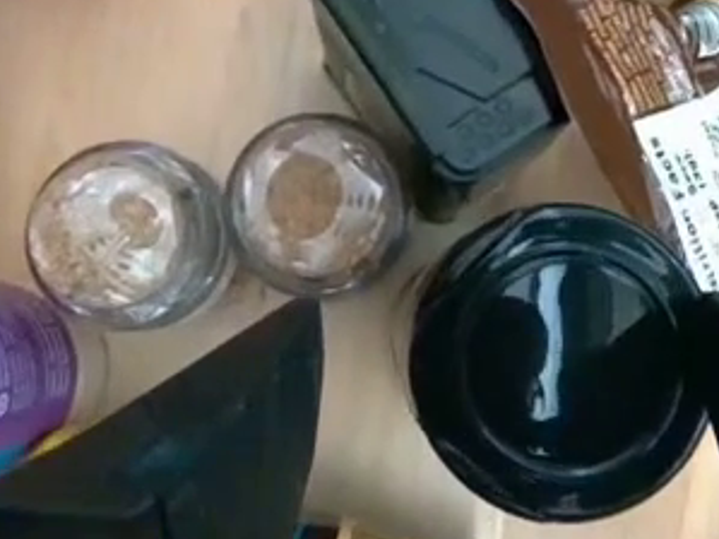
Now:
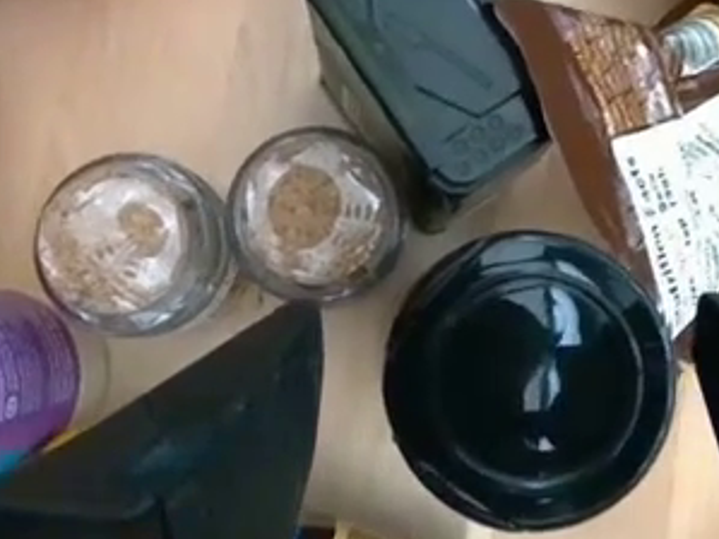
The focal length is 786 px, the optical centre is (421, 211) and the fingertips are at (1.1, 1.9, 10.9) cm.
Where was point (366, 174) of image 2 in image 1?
[368, 161]
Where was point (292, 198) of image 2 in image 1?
[291, 187]
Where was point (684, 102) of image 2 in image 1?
[704, 83]
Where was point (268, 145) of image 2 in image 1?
[267, 132]
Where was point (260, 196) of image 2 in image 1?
[259, 185]
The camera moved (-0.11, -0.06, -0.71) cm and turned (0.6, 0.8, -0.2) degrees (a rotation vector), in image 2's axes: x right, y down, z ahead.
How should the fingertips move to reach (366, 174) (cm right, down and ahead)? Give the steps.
Match in image 1: (368, 161)
Lens distortion: small
Corrected for the turn = (368, 161) rotated by (-0.6, -0.8, 0.2) degrees = (357, 169)
Shift in x = 357 - 366 = -9 px, too small to triangulate
Estimated depth ≈ 16.3 cm
Right of the camera = (x - centre x) * depth / focal length = (366 - 421) * 16.3 / 786 = -1.1 cm
Down from the camera = (y - centre y) * depth / focal length = (174 - 211) * 16.3 / 786 = -0.8 cm
From the fingertips = (right, down, depth) - fingertips = (-1.1, -0.8, 16.3) - (1.1, 1.9, 10.9) = (-2.2, -2.7, 5.4) cm
Would closing now pinch that exact spot? no
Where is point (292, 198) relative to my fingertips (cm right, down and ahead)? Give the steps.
Match in image 1: (291, 187)
Lens distortion: small
Corrected for the turn = (291, 187) rotated by (-0.6, -0.8, 0.2) degrees = (280, 195)
Shift in x = 280 - 292 = -12 px
Pixels from centre = 280 - 421 = -141 px
Depth = (focal length * move right - pixels from centre * move ahead) / shift = (786 * (-0.11) - (-141) * (-0.71)) / (-12) = (-86.46 - 100.11) / (-12) = -186.57 / (-12) = 15.5 cm
Right of the camera = (x - centre x) * depth / focal length = (292 - 421) * 15.5 / 786 = -2.5 cm
Down from the camera = (y - centre y) * depth / focal length = (198 - 211) * 15.5 / 786 = -0.3 cm
From the fingertips = (right, down, depth) - fingertips = (-2.5, -0.3, 15.5) - (1.1, 1.9, 10.9) = (-3.6, -2.2, 4.6) cm
Would closing now pinch that exact spot? no
